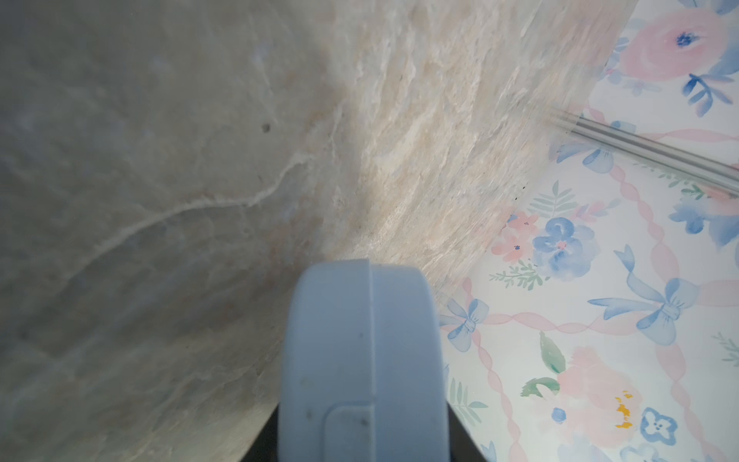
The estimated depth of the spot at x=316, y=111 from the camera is 0.085 metres.
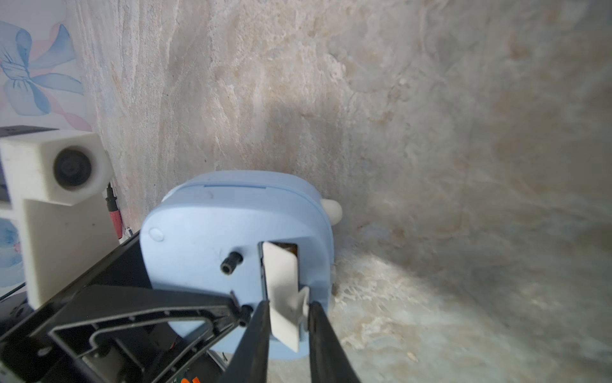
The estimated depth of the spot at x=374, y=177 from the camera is 0.106 metres.
